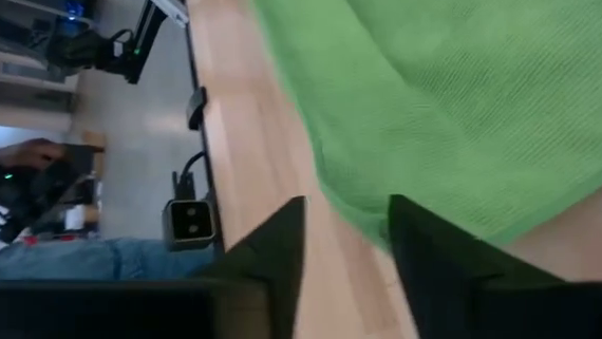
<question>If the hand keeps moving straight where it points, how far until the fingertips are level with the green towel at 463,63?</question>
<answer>7.5 cm</answer>
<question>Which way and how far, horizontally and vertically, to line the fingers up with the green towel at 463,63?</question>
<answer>6.3 cm to the right, 3.7 cm up</answer>
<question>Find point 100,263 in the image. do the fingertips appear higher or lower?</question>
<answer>higher</answer>
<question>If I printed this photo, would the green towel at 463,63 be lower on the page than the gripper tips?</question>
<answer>no</answer>
